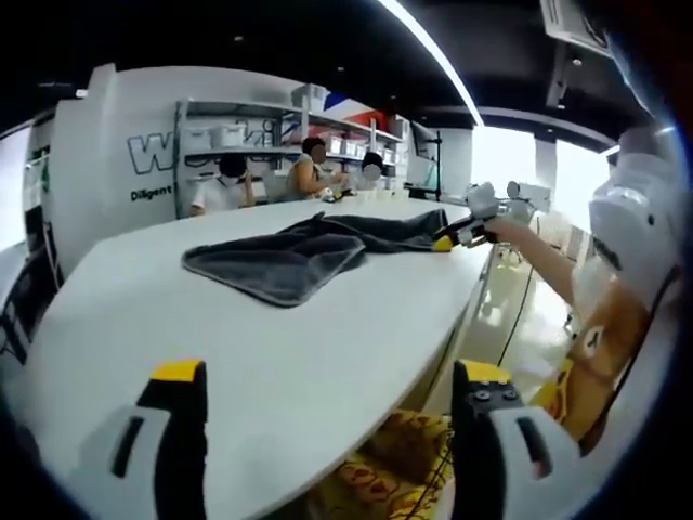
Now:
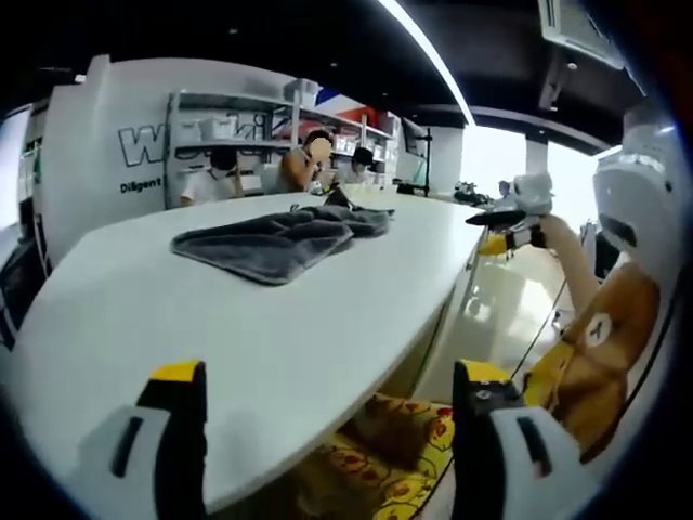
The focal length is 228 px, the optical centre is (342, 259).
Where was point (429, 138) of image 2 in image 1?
[439, 140]
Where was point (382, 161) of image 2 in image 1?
[393, 165]
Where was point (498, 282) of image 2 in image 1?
[511, 284]
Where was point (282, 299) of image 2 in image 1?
[295, 320]
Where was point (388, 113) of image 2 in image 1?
[396, 116]
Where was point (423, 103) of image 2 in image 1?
[431, 105]
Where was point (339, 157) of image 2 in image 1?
[349, 162]
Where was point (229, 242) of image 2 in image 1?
[240, 258]
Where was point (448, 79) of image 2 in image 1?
[455, 80]
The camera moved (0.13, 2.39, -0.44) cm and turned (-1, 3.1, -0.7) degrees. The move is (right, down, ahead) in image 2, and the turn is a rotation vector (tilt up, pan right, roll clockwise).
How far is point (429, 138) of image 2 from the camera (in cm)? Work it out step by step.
Match in image 1: (439, 140)
Lens distortion: too large to triangulate
Estimated depth: about 217.0 cm
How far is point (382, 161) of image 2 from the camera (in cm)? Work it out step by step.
Match in image 1: (393, 165)
Lens distortion: too large to triangulate
Estimated depth: about 509.5 cm
